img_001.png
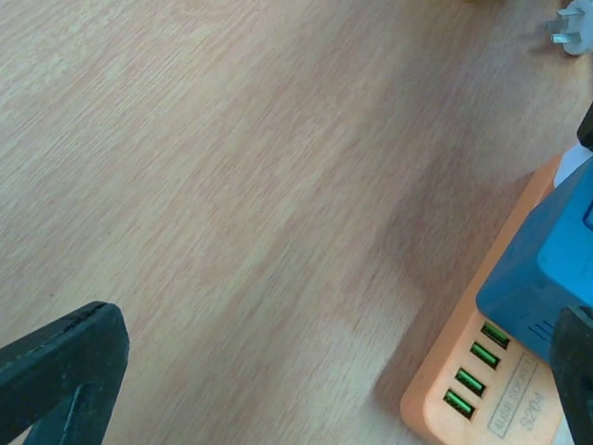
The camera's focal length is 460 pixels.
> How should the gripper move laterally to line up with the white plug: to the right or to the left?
Right.
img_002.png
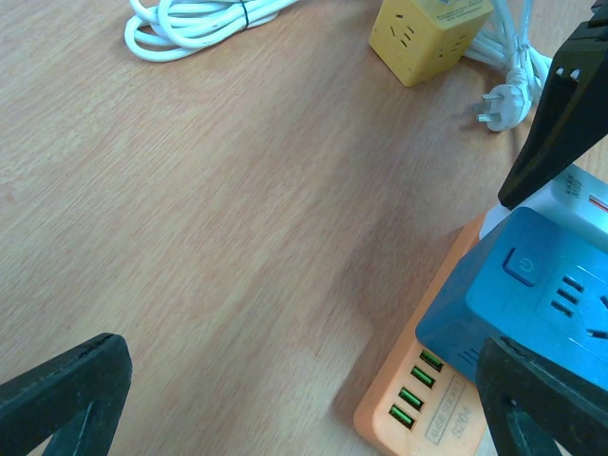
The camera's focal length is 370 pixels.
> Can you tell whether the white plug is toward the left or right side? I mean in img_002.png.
Right.
